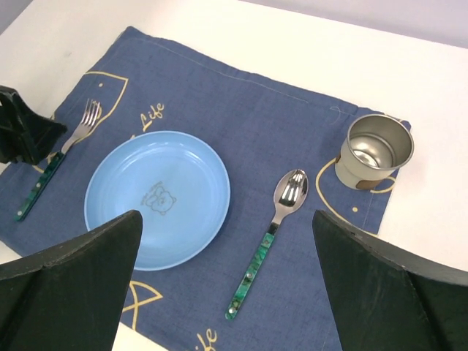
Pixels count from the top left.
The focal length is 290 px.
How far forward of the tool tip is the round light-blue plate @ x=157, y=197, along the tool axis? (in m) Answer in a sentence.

The approach-axis offset between the TCP and the round light-blue plate is 0.161m.

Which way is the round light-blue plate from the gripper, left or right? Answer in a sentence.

With the gripper as reference, the round light-blue plate sits to the left.

